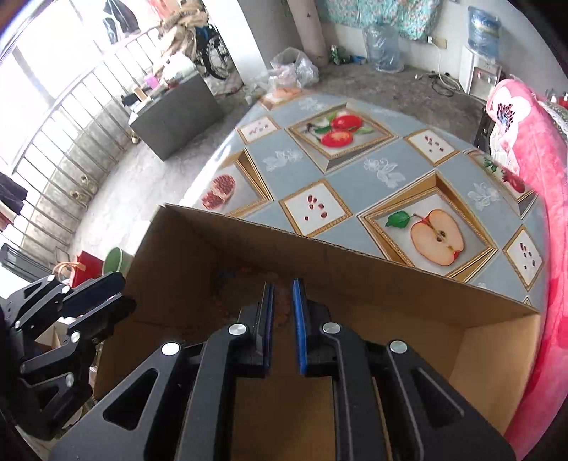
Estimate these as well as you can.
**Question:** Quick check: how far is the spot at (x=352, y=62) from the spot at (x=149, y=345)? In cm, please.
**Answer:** Roughly 207.9 cm

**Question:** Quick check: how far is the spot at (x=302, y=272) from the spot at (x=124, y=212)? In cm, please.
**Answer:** Roughly 154.9 cm

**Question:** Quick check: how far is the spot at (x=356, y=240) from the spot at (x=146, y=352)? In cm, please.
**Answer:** Roughly 25.3 cm

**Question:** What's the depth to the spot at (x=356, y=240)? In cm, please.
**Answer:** Roughly 22.5 cm

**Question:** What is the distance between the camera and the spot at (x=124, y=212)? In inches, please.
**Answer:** Roughly 48.9 in

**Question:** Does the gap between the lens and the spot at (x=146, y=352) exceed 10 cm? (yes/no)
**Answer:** Yes

